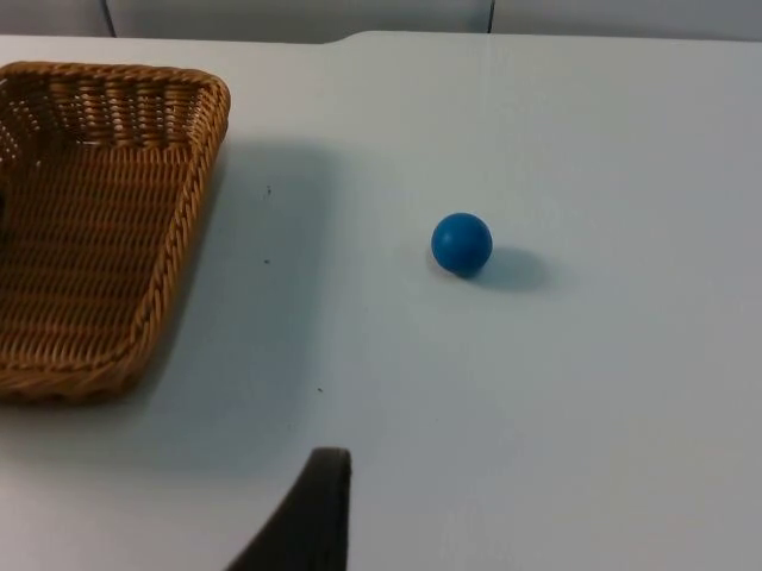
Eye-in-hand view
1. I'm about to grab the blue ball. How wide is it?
It's about 4.0 centimetres across.
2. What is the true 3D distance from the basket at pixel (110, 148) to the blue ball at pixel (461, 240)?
My estimate is 29.5 centimetres.
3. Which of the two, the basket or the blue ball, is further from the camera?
The basket lies farther out.
